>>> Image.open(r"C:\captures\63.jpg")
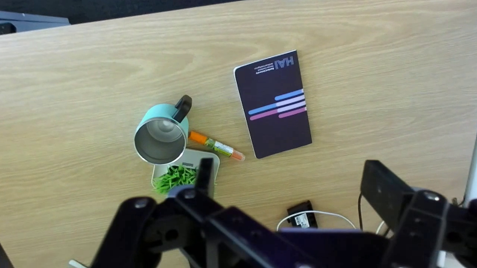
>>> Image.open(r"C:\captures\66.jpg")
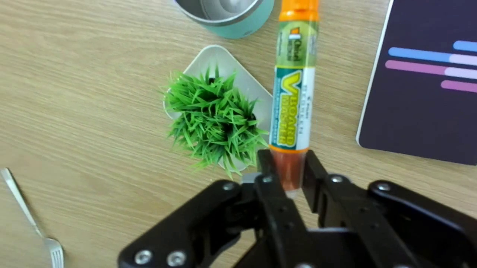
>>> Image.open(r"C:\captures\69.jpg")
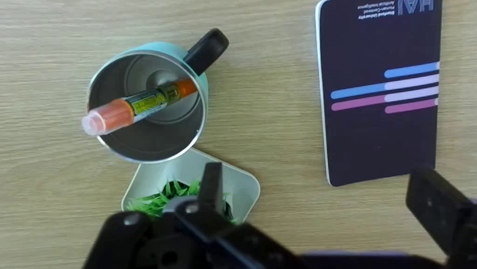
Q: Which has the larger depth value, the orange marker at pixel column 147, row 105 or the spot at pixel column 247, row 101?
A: the spot at pixel column 247, row 101
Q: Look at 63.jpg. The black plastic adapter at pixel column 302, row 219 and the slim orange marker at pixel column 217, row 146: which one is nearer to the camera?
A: the slim orange marker
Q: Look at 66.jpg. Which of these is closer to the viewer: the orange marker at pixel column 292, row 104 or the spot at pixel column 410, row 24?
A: the orange marker at pixel column 292, row 104
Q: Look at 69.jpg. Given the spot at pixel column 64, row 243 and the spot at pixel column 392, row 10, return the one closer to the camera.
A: the spot at pixel column 392, row 10
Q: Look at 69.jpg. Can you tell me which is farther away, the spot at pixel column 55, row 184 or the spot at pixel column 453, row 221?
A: the spot at pixel column 55, row 184
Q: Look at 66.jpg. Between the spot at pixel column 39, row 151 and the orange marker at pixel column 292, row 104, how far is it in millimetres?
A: around 444 millimetres
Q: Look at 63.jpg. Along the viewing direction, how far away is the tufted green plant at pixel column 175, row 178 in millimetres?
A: around 547 millimetres
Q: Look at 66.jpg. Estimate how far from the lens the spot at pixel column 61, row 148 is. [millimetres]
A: around 420 millimetres
